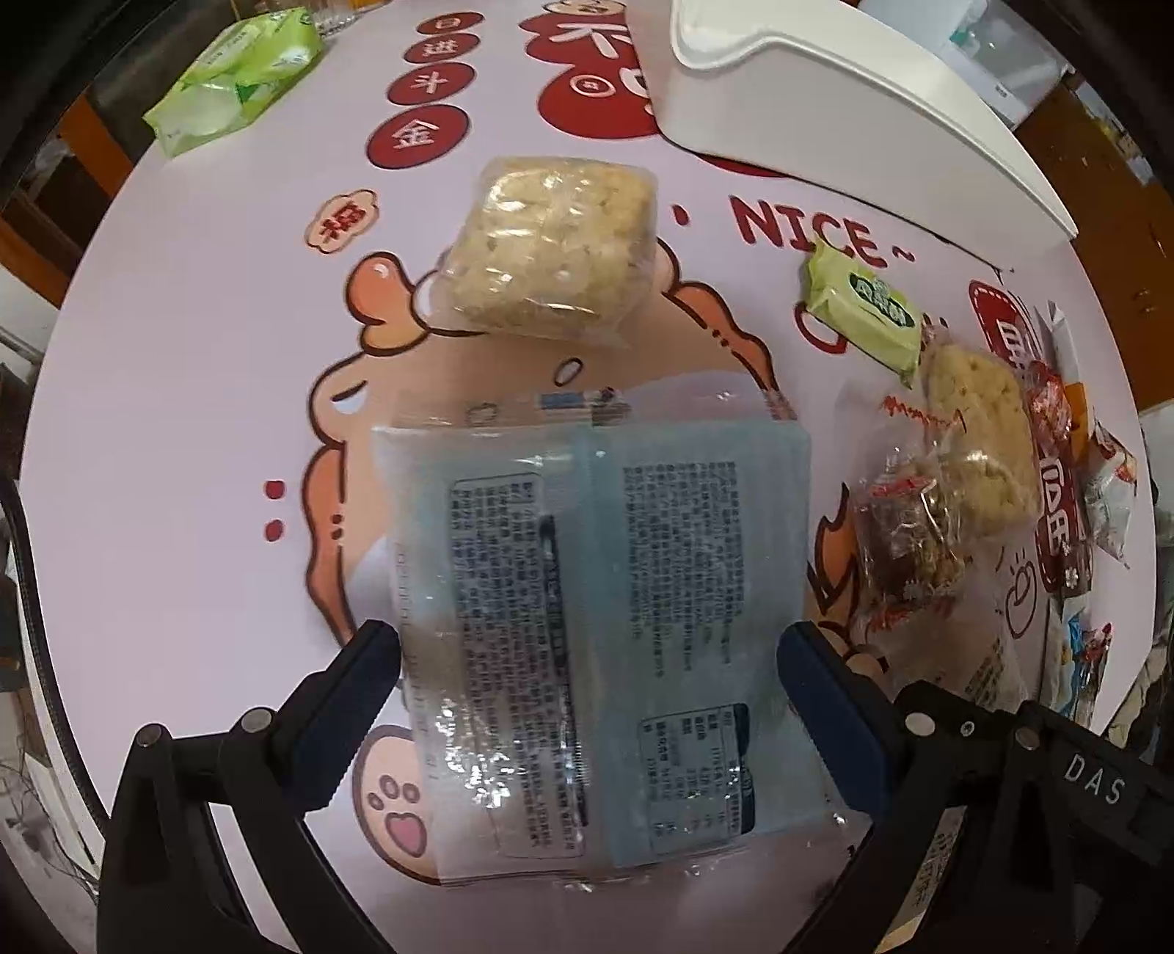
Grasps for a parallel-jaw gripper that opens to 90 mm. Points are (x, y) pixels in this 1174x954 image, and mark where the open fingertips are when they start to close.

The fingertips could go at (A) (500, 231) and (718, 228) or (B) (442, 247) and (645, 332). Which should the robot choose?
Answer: B

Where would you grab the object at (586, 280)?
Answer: [[440, 243], [673, 280]]

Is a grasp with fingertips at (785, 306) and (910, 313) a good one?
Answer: Yes

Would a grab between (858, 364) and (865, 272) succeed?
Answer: Yes

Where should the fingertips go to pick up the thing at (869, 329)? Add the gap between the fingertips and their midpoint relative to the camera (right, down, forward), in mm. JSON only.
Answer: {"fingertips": [[838, 367], [869, 266]], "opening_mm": 77, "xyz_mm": [125, -85, 166]}

